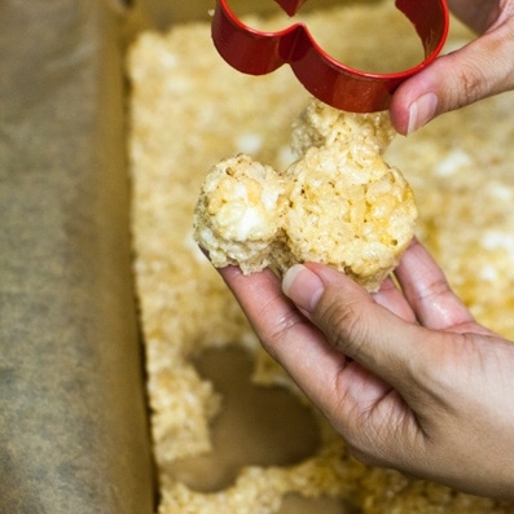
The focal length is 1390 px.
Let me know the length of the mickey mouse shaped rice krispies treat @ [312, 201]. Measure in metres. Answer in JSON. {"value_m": 0.076}
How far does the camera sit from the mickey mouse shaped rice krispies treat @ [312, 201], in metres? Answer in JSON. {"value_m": 0.482}
